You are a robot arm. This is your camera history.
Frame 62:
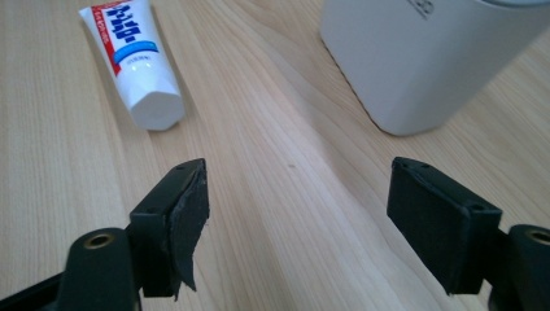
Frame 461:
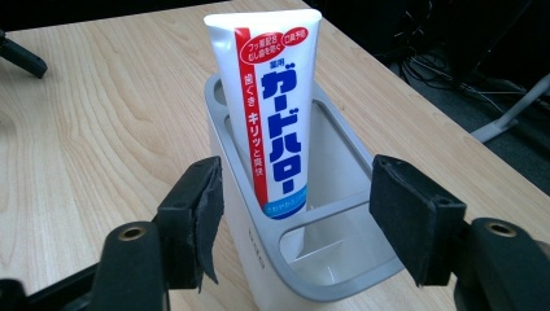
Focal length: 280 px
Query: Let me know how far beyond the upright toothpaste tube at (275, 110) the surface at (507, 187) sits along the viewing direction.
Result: It's 17.3 centimetres deeper.
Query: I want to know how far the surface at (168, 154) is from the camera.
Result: Roughly 27.8 centimetres.
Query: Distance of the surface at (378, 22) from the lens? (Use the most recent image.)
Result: Roughly 140.5 centimetres.
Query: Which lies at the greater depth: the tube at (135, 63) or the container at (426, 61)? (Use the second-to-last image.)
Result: The tube, by depth.
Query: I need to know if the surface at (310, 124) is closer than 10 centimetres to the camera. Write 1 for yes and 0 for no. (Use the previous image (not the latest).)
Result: 0
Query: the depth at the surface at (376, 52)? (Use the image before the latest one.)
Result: Roughly 18.7 centimetres from the viewpoint.
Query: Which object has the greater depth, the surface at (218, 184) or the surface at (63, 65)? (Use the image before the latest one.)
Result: The surface at (63, 65), I'd say.
